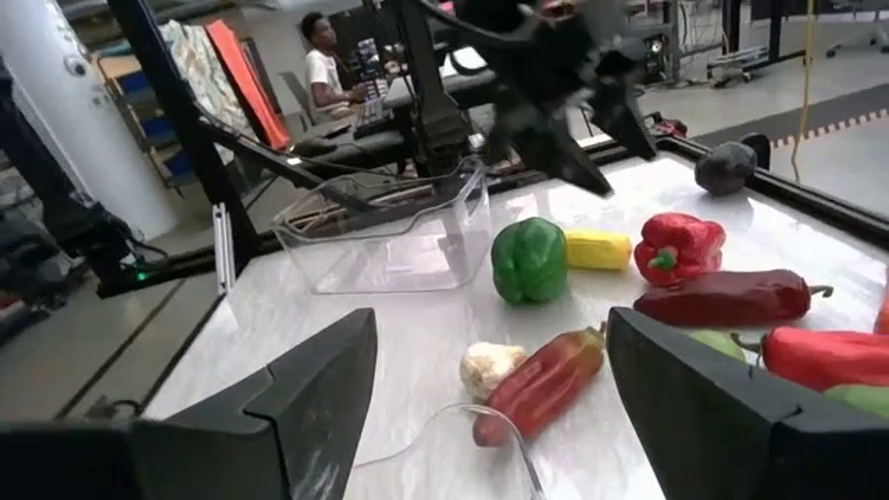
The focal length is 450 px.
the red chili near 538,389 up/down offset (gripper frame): Down: 14.5 cm.
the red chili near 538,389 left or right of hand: Right.
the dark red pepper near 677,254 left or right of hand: Right.
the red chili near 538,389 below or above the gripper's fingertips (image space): Below.
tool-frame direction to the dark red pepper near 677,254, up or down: Down.
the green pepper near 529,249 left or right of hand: Right.
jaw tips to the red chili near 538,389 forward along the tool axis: 16.8 cm.
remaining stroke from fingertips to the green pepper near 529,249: 31.7 cm.
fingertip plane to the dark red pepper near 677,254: 28.5 cm.
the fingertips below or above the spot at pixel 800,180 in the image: Below.
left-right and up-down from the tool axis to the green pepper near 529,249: Right: 6.5 cm, then down: 9.4 cm.
